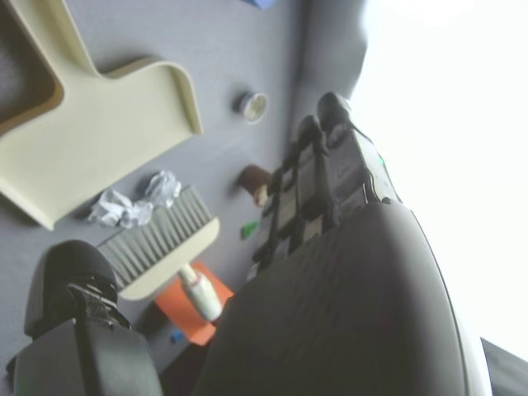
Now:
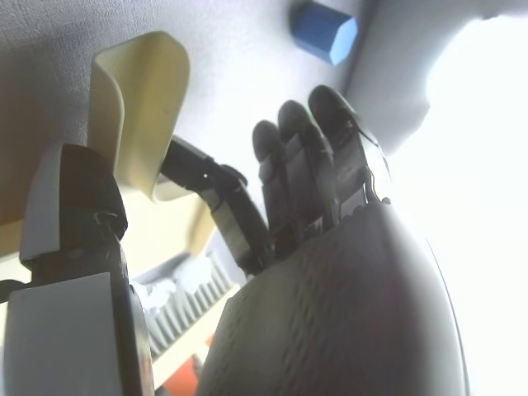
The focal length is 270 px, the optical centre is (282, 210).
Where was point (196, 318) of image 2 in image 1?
[180, 241]
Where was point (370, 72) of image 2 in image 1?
[317, 21]
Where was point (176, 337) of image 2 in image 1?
[163, 254]
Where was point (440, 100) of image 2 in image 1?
[376, 39]
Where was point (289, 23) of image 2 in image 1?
out of view
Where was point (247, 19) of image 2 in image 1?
out of view
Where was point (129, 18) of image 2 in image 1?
out of view
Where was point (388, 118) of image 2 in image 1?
[338, 62]
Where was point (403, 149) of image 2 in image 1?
[355, 91]
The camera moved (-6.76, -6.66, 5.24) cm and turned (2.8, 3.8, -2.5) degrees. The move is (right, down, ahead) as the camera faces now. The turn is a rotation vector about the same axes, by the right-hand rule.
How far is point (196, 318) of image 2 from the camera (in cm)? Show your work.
Same point in image 1: (180, 241)
Lens distortion: small
Corrected for the turn = (180, 241) rotated by (-2.8, -3.8, 2.5) degrees = (157, 250)
Shift in y = 250 - 318 = -68 px
Pixels from centre = 250 - 210 = 40 px
Depth = (focal length × move down - pixels from centre × move ahead) / shift = (270 × (-6.66) - 40 × 5.24) / (-68) = (-1798.2 - 209.6) / (-68) = -2007.8 / (-68) = 29.5 cm
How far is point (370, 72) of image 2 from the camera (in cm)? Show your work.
Same point in image 1: (317, 21)
Lens distortion: small
Corrected for the turn = (317, 21) rotated by (-2.8, -3.8, 2.5) degrees = (306, 43)
Shift in x = 306 - 370 = -64 px
Pixels from centre = 306 - 282 = 24 px
Depth = (focal length × move right - pixels from centre × move ahead) / shift = (270 × (-6.76) - 24 × 5.24) / (-64) = (-1825.2 - 125.76) / (-64) = -1950.96 / (-64) = 30.5 cm
